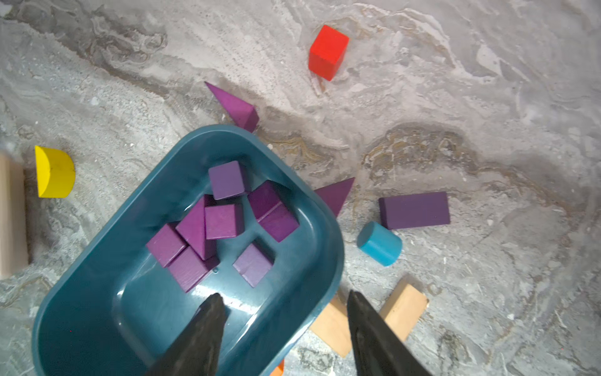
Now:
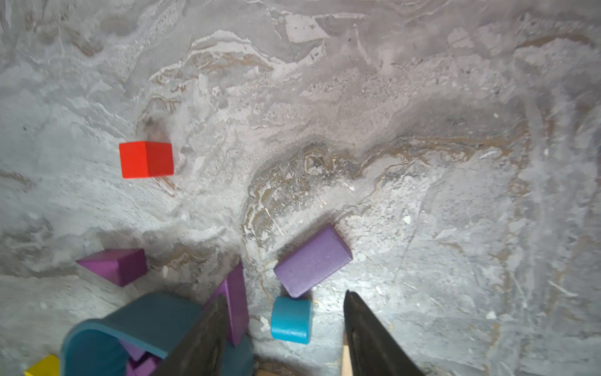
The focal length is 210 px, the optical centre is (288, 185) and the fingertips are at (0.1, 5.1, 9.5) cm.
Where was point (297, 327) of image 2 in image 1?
[388, 250]
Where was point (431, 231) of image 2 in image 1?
[501, 238]
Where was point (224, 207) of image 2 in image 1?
[358, 132]
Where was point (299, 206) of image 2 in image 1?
[419, 167]
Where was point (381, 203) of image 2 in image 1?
[478, 200]
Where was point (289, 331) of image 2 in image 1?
[381, 249]
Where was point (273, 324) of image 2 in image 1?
[370, 238]
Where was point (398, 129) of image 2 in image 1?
[514, 161]
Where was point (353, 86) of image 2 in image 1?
[501, 116]
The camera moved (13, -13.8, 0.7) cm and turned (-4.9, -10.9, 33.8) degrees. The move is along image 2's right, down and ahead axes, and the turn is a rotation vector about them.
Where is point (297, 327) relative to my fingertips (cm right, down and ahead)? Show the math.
Match in image 1: (388, 250)
Lens distortion: small
Corrected for the turn = (388, 250) rotated by (4.9, 10.9, -33.8) degrees = (457, 153)
Parallax in y = 153 − 327 = -174 px
Pixels from centre = 153 − 185 = -32 px
Depth = (focal length × move down − pixels from centre × move ahead) ÷ parallax = (210 × (-13.8) − (-32) × 0.7) ÷ (-174) = (-2898 − (-22.4)) ÷ (-174) = -2875.6 ÷ (-174) = 16.5 cm
Right of the camera ≈ 0.7 cm
Down from the camera ≈ 10.4 cm
Offset = (right, down, depth) − fingertips = (0.7, 10.4, 16.5) − (0.1, 5.1, 9.5) = (0.6, 5.3, 7.0) cm
Between the fingers? no
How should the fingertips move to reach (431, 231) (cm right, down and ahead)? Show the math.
Match in image 1: (501, 238)
Lens distortion: small
Corrected for the turn = (501, 238) rotated by (4.9, 10.9, -33.8) degrees = (590, 56)
Parallax in y = 56 − 231 = -175 px
Pixels from centre = 56 − 185 = -129 px
Depth = (focal length × move down − pixels from centre × move ahead) ÷ parallax = (210 × (-13.8) − (-129) × 0.7) ÷ (-175) = (-2898 − (-90.3)) ÷ (-175) = -2807.7 ÷ (-175) = 16.0 cm
Right of the camera ≈ 10.9 cm
Down from the camera ≈ 3.3 cm
Offset = (right, down, depth) − fingertips = (10.9, 3.3, 16.0) − (0.1, 5.1, 9.5) = (10.8, -1.8, 6.5) cm
Between the fingers? no
